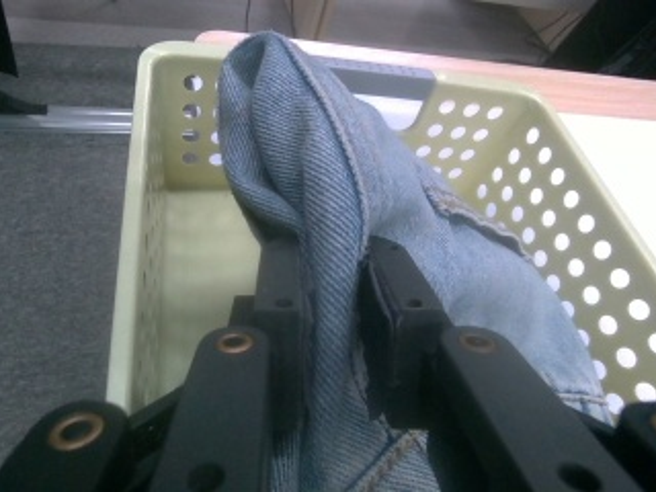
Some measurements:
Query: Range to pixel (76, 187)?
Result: approx. 99.6 cm
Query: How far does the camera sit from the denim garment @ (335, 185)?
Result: approx. 9.5 cm
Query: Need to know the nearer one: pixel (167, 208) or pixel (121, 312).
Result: pixel (121, 312)
